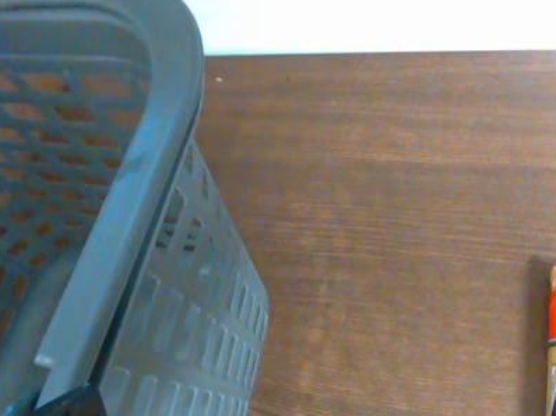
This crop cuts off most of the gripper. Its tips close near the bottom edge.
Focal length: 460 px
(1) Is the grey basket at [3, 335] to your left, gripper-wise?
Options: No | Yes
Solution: Yes
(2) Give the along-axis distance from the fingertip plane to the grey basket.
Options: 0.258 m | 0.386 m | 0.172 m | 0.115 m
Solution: 0.258 m
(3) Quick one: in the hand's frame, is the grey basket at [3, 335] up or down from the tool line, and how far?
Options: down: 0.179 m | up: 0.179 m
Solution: down: 0.179 m
